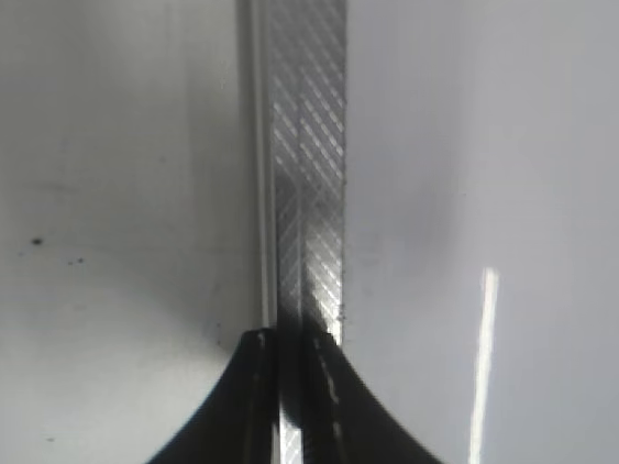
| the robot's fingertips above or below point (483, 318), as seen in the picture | below |
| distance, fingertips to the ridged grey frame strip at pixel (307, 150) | 54 mm |
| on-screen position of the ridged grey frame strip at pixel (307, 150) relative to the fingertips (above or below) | above |
